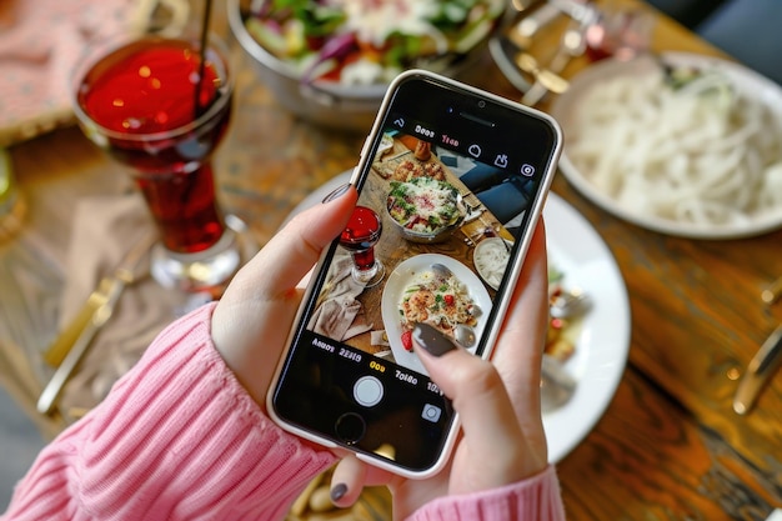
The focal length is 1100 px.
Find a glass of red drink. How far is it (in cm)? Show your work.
Position in the image: (165, 144)
Edge pixels: (135, 39), (207, 286)
Apparent span = √((207 - 135)² + (286 - 39)²) = 257 px
True span ≈ 14.9 cm
Depth = focal length × true span / apparent span = 1100 × 14.9 / 257 = 63.8 cm
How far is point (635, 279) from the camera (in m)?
0.68
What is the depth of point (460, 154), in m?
0.55
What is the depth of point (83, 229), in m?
0.69
